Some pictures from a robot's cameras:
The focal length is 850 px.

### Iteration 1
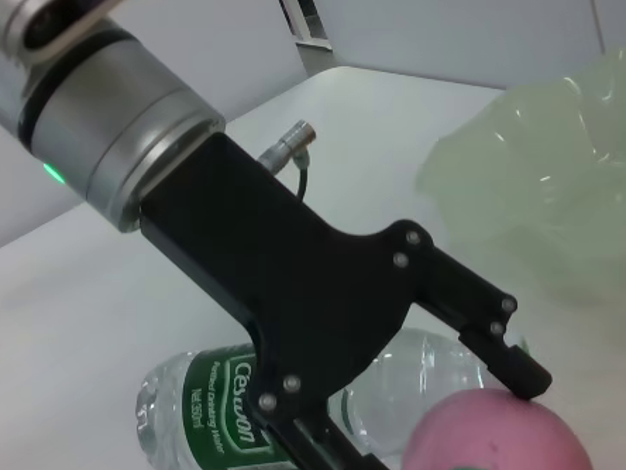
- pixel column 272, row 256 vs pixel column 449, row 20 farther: Pixel column 449, row 20
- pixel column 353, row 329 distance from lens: 10.3in
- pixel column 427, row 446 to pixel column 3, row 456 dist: 12.2in
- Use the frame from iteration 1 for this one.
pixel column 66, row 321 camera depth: 25.2in

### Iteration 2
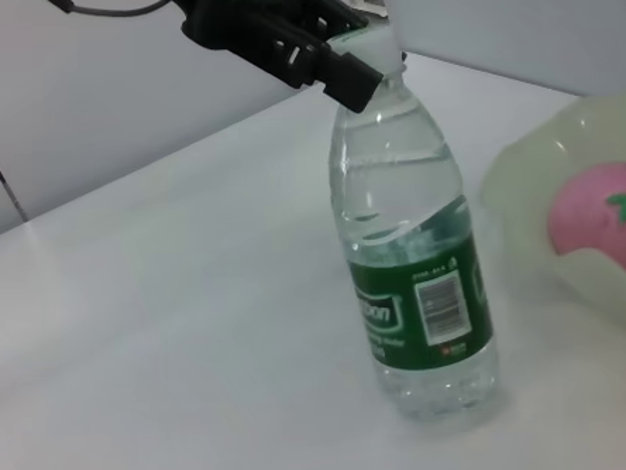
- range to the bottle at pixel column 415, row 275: 14.9in
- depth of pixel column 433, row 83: 32.4in
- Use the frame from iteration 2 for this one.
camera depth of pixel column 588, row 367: 16.7in
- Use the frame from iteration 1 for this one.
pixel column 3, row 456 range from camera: 20.1in
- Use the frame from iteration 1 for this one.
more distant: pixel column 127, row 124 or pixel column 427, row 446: Pixel column 427, row 446
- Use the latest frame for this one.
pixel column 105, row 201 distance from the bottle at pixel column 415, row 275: 20.2in
